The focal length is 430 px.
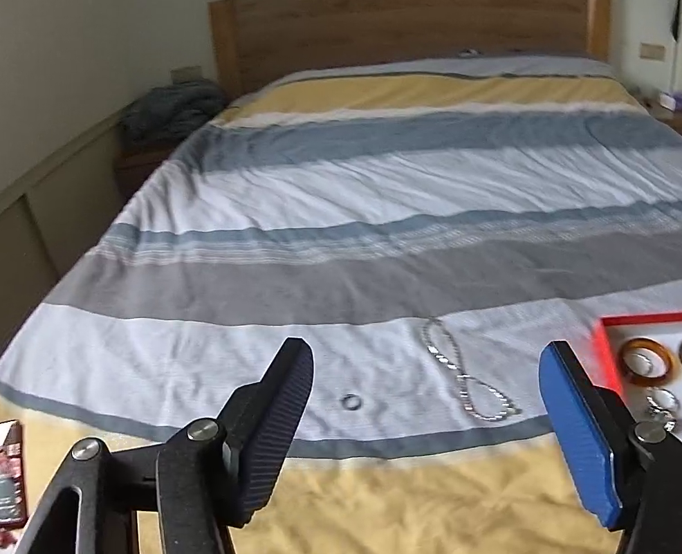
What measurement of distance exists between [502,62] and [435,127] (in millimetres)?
610

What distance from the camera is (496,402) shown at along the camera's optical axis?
0.430 metres

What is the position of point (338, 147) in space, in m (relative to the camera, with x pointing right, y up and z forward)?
(-0.013, 0.349, 1.128)

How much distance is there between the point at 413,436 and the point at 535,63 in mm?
1587

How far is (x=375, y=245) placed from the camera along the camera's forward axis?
713 millimetres

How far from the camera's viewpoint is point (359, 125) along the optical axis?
4.098 ft

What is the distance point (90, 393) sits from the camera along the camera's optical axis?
49.2 cm

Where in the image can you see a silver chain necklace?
(465, 380)

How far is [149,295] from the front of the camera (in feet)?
2.187

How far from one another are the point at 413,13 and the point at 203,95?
101.1 cm

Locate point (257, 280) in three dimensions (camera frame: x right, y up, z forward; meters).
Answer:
(-0.134, -0.007, 0.679)

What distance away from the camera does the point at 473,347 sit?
0.501 meters

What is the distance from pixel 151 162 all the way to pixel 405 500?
173.4 centimetres

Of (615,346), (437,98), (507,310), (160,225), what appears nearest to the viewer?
(615,346)

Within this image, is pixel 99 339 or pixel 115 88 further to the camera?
pixel 115 88

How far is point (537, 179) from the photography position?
834mm

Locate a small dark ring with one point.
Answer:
(351, 401)

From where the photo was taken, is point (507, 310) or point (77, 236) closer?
point (507, 310)

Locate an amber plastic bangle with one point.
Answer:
[644,357]

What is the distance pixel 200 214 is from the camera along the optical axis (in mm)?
894
